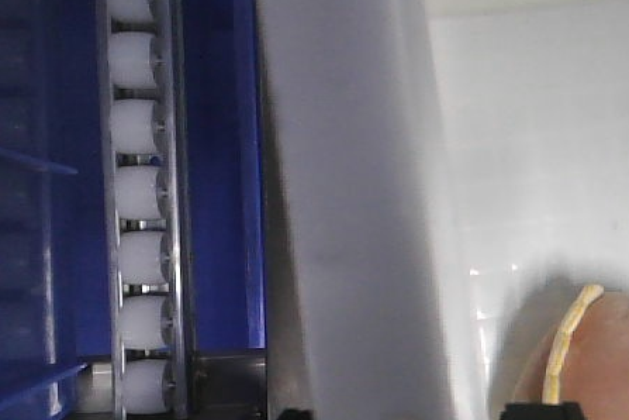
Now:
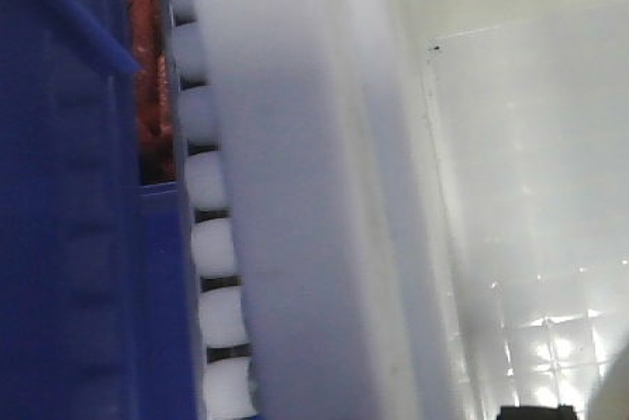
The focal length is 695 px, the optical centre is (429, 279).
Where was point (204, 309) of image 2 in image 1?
[115, 42]
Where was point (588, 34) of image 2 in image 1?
out of view
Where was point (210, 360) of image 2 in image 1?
[117, 91]
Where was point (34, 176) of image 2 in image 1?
out of view
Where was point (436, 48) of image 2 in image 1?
out of view
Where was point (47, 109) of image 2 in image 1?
out of view
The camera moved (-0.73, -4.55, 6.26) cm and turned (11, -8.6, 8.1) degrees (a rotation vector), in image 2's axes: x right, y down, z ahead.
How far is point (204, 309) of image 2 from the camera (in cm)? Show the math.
Match in image 1: (115, 42)
Lens distortion: small
With the camera's turn undone = (115, 42) rotated by (-11, 8.6, -8.1) degrees = (225, 227)
Parallax in y = 227 − 309 = -82 px
Pixels from centre = 227 − 279 = -52 px
Depth = (focal length × move down − pixels from centre × move ahead) ÷ parallax = (695 × (-4.55) − (-52) × 6.26) ÷ (-82) = (-3162.25 − (-325.52)) ÷ (-82) = -2836.73 ÷ (-82) = 34.6 cm
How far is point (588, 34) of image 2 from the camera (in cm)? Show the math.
Match in image 1: out of view, so can't triangulate
Estimated depth ≈ 29.6 cm
